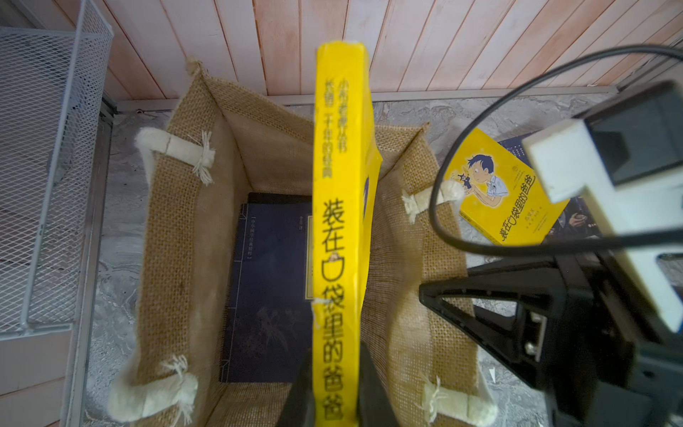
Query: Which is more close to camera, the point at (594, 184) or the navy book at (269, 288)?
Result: The point at (594, 184)
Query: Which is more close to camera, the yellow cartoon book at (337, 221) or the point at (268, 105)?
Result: The yellow cartoon book at (337, 221)
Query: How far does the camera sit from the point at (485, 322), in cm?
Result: About 15.0 cm
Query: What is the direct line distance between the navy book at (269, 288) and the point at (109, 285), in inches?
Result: About 9.8 in
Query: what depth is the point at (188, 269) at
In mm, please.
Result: About 170 mm
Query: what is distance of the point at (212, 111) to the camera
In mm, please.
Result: About 189 mm
